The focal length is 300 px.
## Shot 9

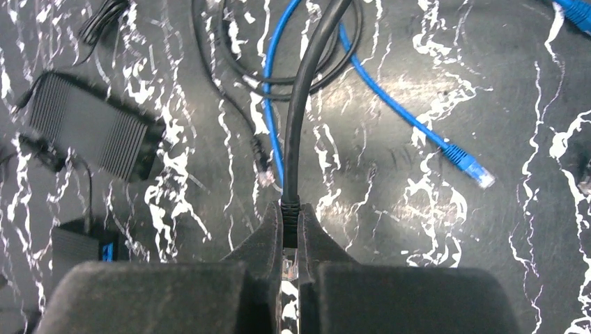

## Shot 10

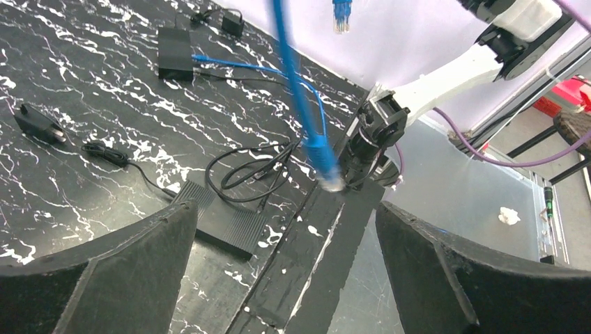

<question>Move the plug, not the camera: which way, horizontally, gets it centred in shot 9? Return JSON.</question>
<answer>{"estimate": "left"}</answer>
